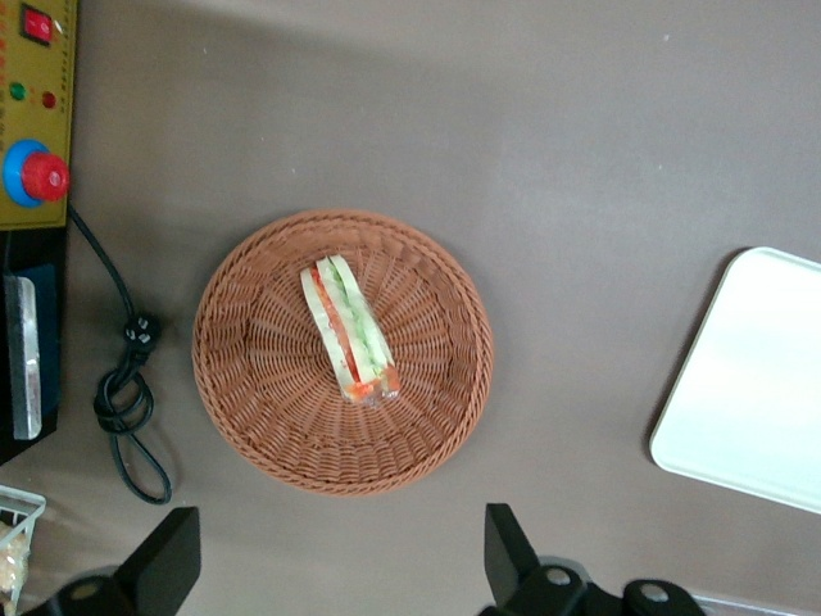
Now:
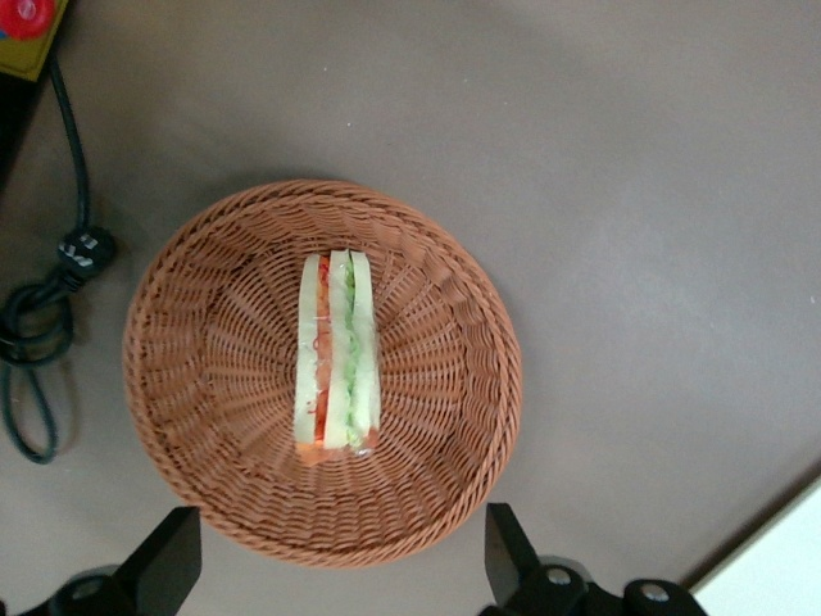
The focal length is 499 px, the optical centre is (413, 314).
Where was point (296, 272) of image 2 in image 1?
[297, 287]
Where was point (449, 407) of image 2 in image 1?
[441, 340]
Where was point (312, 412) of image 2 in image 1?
[346, 366]
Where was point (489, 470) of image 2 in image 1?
[483, 370]
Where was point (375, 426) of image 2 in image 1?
[391, 363]
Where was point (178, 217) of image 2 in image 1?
[198, 282]
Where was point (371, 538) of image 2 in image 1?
[422, 453]
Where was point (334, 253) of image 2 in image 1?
[318, 262]
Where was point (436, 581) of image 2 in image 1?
[485, 475]
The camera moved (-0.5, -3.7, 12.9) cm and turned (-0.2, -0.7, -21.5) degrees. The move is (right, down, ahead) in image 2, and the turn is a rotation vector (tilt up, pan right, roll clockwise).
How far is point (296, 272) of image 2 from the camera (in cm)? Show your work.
Match in image 1: (297, 287)
Lens distortion: small
Corrected for the turn = (297, 287) rotated by (0.2, 0.7, 21.5) degrees = (321, 246)
Disparity in y = 246 - 272 = -26 px
Pixels from centre = 246 - 314 = -68 px
Depth = (focal length × move down - pixels from centre × move ahead) / disparity = (499 × (-3.7) - (-68) × 12.9) / (-26) = (-1846.3 - (-877.2)) / (-26) = -969.1 / (-26) = 37.3 cm
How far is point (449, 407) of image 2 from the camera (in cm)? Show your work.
Match in image 1: (441, 340)
Lens distortion: small
Corrected for the turn = (441, 340) rotated by (0.2, 0.7, 21.5) degrees = (436, 348)
Disparity in y = 348 - 407 = -59 px
Pixels from centre = 348 - 314 = 34 px
Depth = (focal length × move down - pixels from centre × move ahead) / disparity = (499 × (-3.7) - 34 × 12.9) / (-59) = (-1846.3 - 438.6) / (-59) = -2284.9 / (-59) = 38.7 cm
